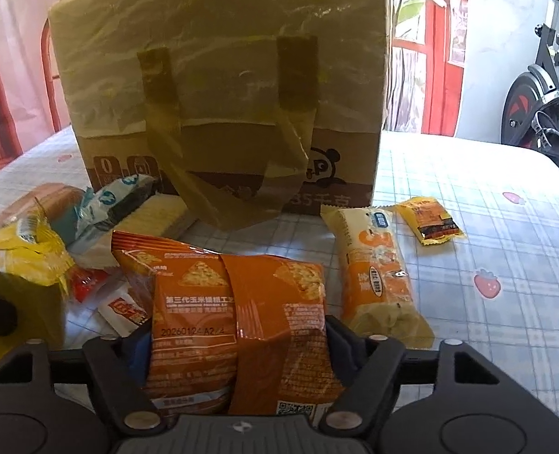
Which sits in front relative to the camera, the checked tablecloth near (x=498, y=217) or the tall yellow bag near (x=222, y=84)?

The tall yellow bag

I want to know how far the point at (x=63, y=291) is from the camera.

144 mm

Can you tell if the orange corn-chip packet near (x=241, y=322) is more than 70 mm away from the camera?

Yes

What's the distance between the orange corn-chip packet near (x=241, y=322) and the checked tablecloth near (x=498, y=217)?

297 mm

